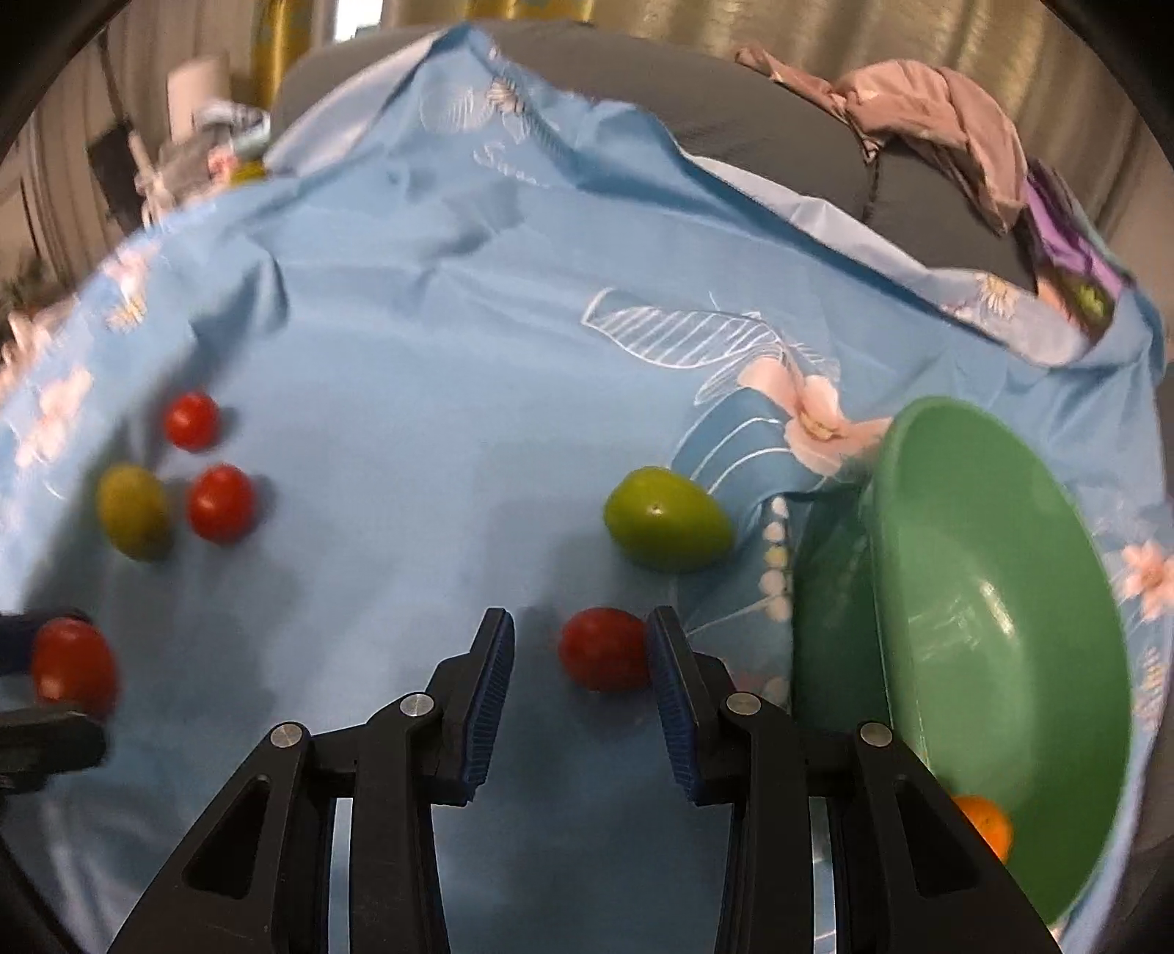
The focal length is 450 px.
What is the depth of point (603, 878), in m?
0.10
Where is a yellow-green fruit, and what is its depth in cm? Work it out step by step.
Position in the image: (670, 528)
Endpoints: (622, 480), (708, 565)
Apparent span = sqrt((708 - 622)^2 + (565 - 480)^2) = 121 px
Actual span: about 4.1 cm
Depth = focal length * actual span / apparent span = 450 * 4.1 / 121 = 15.2 cm
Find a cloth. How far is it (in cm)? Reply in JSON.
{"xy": [515, 303], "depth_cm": 20.1}
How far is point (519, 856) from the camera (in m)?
0.10
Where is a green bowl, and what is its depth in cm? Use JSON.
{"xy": [960, 538], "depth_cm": 16.5}
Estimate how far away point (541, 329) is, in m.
0.20
